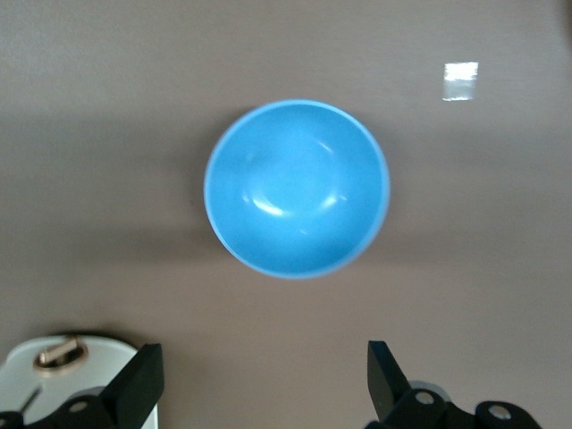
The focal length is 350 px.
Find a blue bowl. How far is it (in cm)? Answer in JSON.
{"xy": [297, 179], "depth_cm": 29.5}
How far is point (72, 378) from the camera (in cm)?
27.9
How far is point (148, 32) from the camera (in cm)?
26.0
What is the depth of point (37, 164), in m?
0.283
